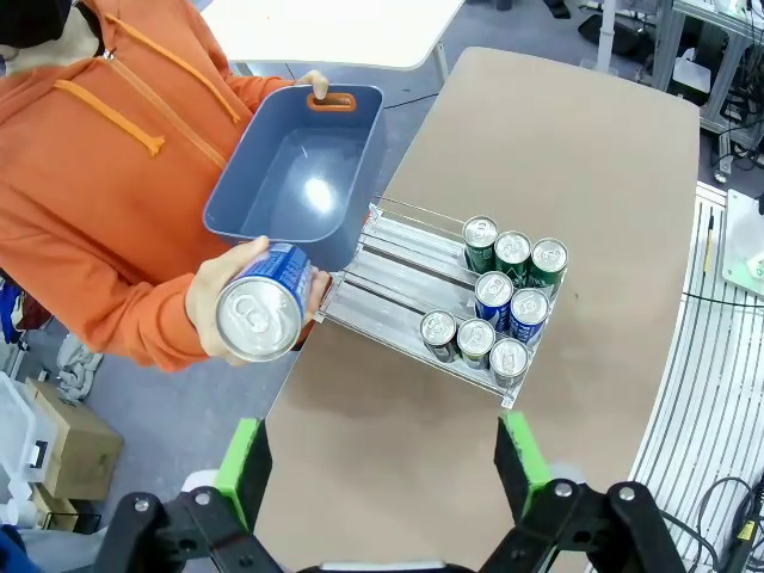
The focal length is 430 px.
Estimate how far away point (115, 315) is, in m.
0.510
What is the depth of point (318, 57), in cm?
108.6
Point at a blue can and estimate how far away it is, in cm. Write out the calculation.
Pixel: (494, 289)
Opposite edges: (475, 301), (509, 301)
Size in the image = 509 - 475 = 34 px
True size ~ 4.5 cm
Depth = focal length * true size / size in the image = 430 * 4.5 / 34 = 56.9 cm
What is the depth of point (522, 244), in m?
0.579
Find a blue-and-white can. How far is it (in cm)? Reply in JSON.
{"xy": [529, 307], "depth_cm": 54.3}
